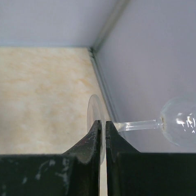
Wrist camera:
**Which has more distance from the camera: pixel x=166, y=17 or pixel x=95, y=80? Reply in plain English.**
That would be pixel x=95, y=80.

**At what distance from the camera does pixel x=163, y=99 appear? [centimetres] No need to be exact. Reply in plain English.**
Depth: 44 centimeters.

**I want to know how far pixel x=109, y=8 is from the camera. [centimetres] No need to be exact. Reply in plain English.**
Approximately 57 centimeters.

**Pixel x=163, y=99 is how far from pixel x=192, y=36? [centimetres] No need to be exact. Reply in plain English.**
I'd say 17 centimeters.

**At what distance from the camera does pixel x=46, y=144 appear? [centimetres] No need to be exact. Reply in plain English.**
Depth: 50 centimeters.

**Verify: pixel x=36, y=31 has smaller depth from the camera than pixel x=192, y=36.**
no

